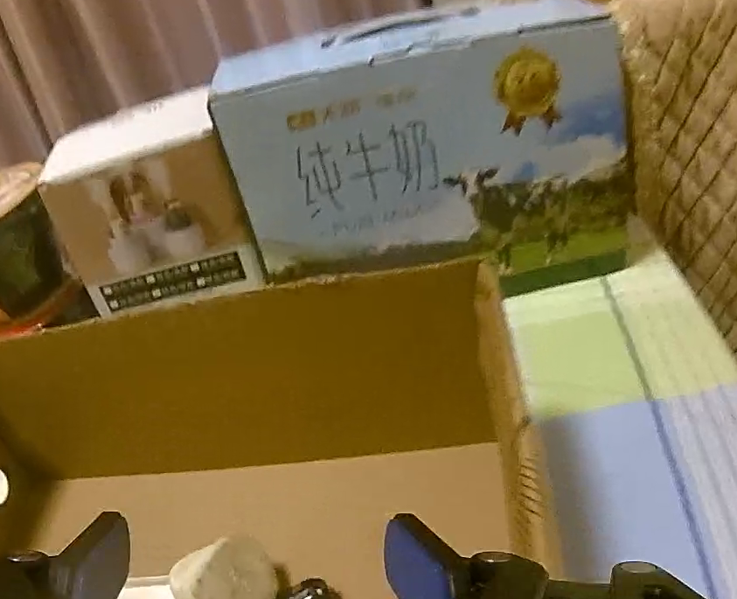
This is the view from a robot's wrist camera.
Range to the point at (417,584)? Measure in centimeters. 10.3
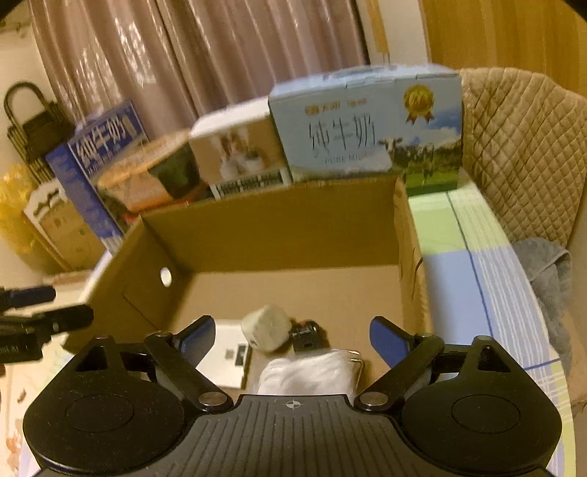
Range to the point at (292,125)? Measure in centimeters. 33.7
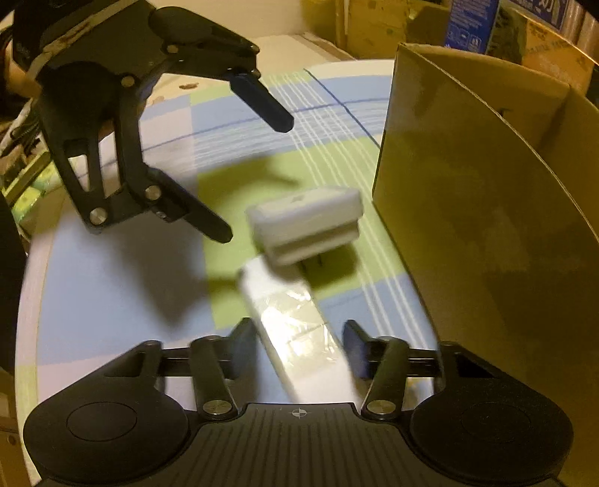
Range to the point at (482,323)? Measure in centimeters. 9.6
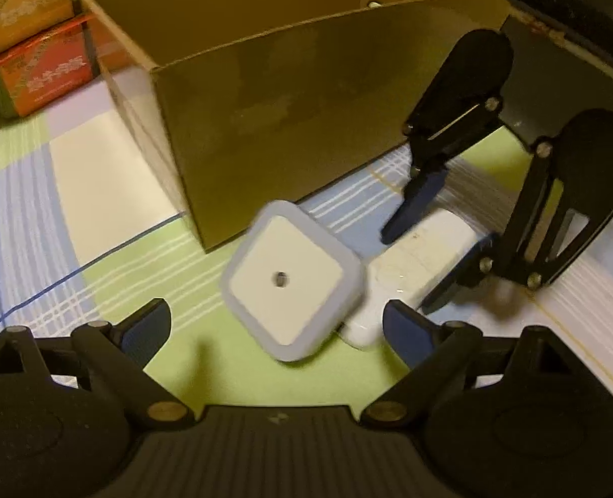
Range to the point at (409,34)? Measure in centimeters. 19.5
